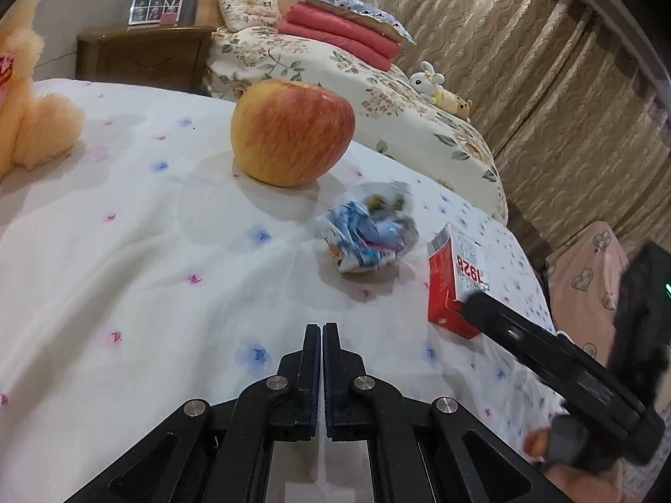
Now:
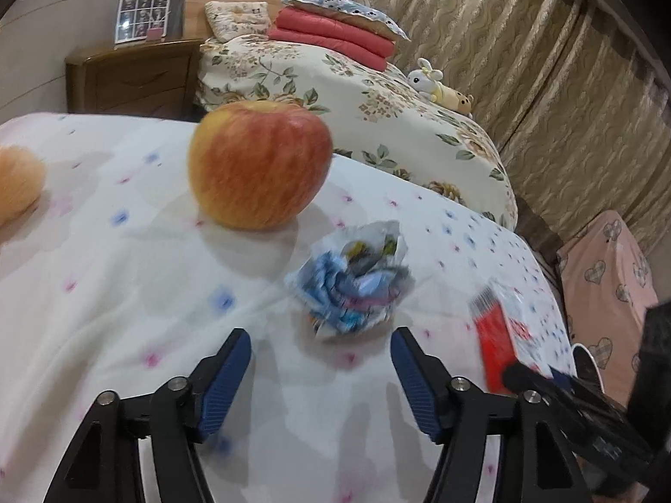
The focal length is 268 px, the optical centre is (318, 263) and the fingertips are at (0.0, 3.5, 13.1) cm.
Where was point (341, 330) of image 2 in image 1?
[363, 259]
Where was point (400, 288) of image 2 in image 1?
[406, 241]
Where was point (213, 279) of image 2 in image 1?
[249, 219]
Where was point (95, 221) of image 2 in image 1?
[134, 167]
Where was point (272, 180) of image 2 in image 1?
[310, 139]
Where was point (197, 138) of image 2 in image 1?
[247, 102]
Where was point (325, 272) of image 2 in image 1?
[348, 217]
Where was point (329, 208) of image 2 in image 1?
[344, 179]
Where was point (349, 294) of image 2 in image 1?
[366, 237]
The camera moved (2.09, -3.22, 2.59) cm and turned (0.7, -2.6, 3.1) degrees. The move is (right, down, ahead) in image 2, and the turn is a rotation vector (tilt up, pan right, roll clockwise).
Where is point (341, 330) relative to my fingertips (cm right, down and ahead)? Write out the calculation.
Same point in image 1: (363, 259)
Lens distortion: small
Corrected for the turn = (363, 259) rotated by (-0.7, 2.6, -3.1) degrees = (375, 259)
Parallax in y = 259 - 330 = -71 px
Pixels from centre = 259 - 263 = -4 px
Depth = (focal length · move down - pixels from centre · move ahead) / parallax = (268 · (-3.22) - (-4) · 2.59) / (-71) = (-862.96 - (-10.36)) / (-71) = -852.6 / (-71) = 12.0 cm
Right of the camera = (x - centre x) · depth / focal length = (341 - 318) · 12.0 / 268 = 1.0 cm
Down from the camera = (y - centre y) · depth / focal length = (330 - 263) · 12.0 / 268 = 3.0 cm
From the fingertips = (right, down, depth) - fingertips = (1.0, 3.0, 12.0) - (0.0, 3.5, 13.1) = (1.0, -0.5, -1.1) cm
Between the fingers? yes
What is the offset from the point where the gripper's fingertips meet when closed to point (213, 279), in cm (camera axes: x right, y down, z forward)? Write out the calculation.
Same point in image 1: (249, 219)
Lens distortion: small
Corrected for the turn = (249, 219) rotated by (-0.7, 2.6, -3.1) degrees = (260, 226)
Parallax in y = 226 - 279 = -53 px
Pixels from centre = 226 - 263 = -37 px
Depth = (focal length · move down - pixels from centre · move ahead) / parallax = (268 · (-3.22) - (-37) · 2.59) / (-53) = (-862.96 - (-95.83)) / (-53) = -767.13 / (-53) = 14.5 cm
Right of the camera ≈ -6.0 cm
Down from the camera ≈ 0.9 cm
From the fingertips = (right, down, depth) - fingertips = (-6.0, 0.9, 14.5) - (0.0, 3.5, 13.1) = (-6.0, -2.6, 1.4) cm
Between the fingers? no
